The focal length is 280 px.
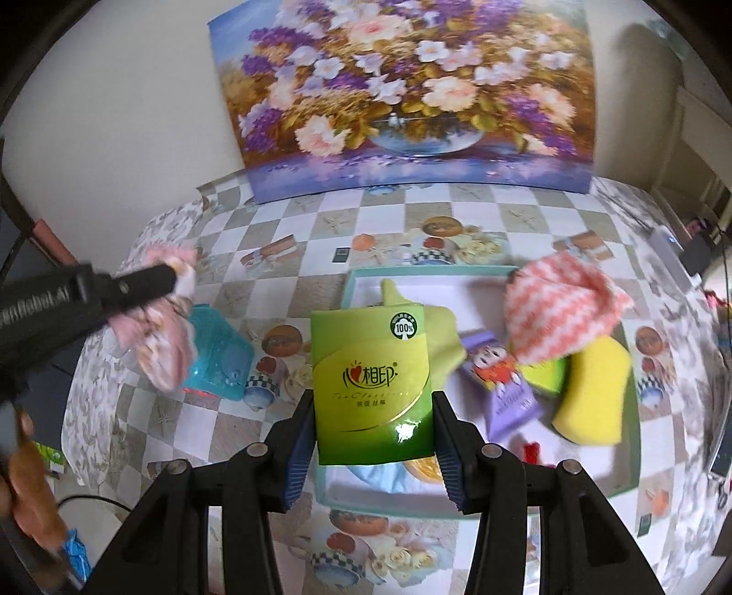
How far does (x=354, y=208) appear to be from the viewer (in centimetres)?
39.2

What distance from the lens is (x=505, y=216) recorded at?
33.1cm

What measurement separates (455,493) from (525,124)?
0.449m

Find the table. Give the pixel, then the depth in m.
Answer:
(526, 215), 0.325 m

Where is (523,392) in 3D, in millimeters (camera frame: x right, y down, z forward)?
(127, 58, 204)

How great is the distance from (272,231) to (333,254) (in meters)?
0.131

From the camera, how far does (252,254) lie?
0.393 m

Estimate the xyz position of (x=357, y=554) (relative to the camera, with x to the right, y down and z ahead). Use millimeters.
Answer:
(-12, 205, 186)

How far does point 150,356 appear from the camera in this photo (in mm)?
108

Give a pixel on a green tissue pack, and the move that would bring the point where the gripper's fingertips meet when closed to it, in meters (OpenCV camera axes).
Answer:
[373, 380], offset (0.000, -0.015, -0.028)

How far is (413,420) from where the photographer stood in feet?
0.324

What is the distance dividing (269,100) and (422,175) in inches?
10.89

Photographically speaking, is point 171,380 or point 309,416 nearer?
point 309,416

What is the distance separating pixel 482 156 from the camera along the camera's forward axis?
1.123 ft

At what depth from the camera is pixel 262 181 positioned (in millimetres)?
425

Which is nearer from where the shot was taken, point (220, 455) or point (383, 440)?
point (383, 440)

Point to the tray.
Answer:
(634, 440)

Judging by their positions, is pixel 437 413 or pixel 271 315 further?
pixel 271 315

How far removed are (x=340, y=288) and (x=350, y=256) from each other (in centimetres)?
4.8

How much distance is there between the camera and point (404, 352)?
0.105 meters
